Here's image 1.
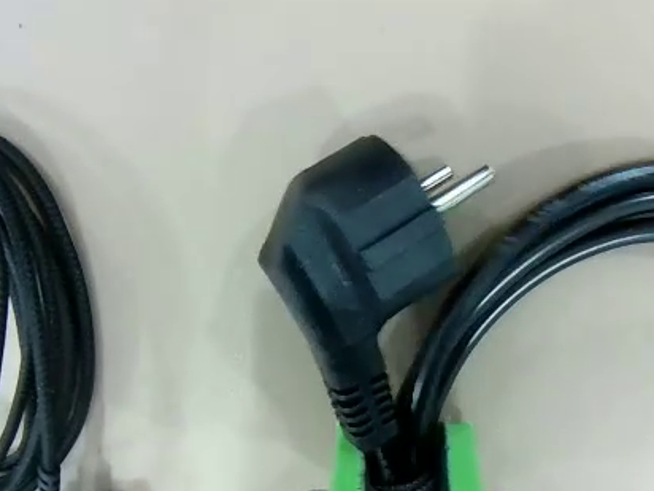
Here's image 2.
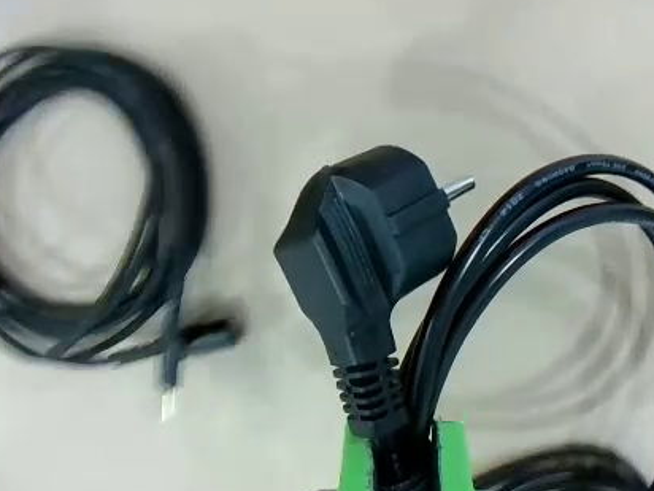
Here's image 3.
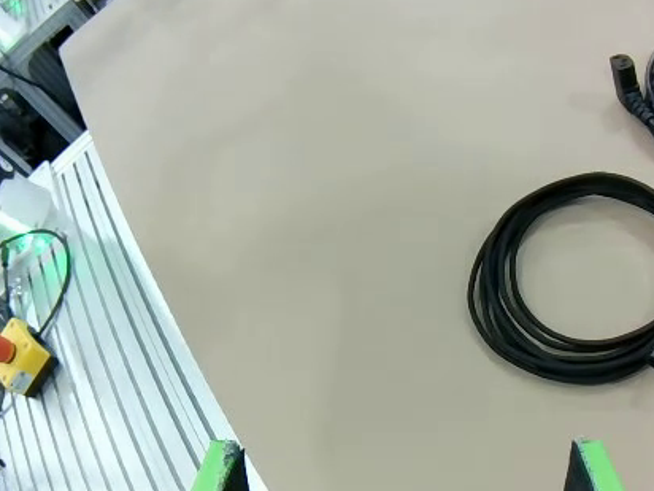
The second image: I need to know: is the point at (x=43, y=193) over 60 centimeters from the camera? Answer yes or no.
No.
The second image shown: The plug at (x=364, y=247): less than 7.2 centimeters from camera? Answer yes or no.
No.
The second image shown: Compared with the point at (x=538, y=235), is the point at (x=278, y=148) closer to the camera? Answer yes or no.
No.
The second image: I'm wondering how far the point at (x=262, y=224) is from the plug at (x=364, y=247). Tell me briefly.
~11.7 centimeters
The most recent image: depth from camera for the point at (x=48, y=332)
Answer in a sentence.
The depth is 77.4 centimeters.
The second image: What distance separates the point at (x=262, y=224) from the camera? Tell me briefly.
Close to 23.4 centimeters.
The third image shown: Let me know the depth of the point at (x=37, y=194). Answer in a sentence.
That's 90.4 centimeters.
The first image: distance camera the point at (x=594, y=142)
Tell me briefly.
13.2 centimeters or so.
